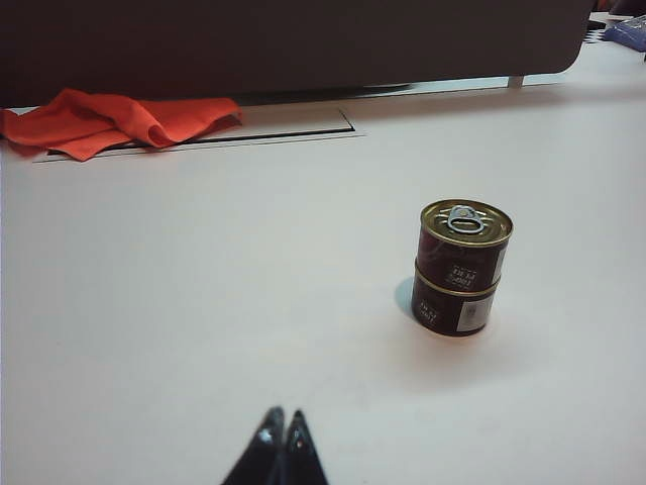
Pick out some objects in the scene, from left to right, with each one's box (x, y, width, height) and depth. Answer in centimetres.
- red cloth: [0, 89, 240, 72], 59.0 cm
- black panel: [0, 0, 593, 106], 60.5 cm
- dark red tin can: [412, 264, 85, 72], 28.9 cm
- dark red tin can: [417, 199, 96, 93], 26.0 cm

